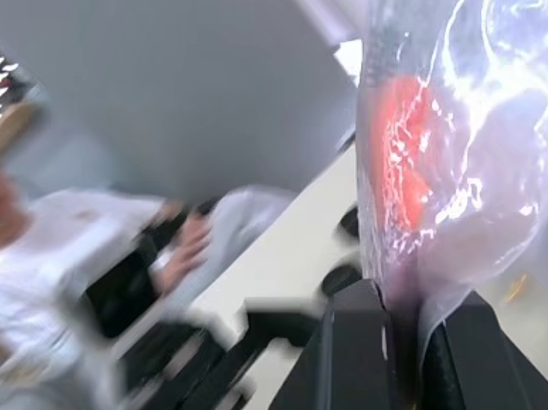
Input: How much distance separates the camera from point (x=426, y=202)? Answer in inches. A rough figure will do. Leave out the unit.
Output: 3
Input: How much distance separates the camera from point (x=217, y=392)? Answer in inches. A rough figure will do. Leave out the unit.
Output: 11
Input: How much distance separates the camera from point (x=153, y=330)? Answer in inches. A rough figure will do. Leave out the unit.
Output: 12
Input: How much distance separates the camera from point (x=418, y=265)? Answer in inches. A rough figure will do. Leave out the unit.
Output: 3
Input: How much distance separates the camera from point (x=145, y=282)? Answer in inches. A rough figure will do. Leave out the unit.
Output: 12
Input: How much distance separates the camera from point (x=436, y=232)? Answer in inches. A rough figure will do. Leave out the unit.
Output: 3
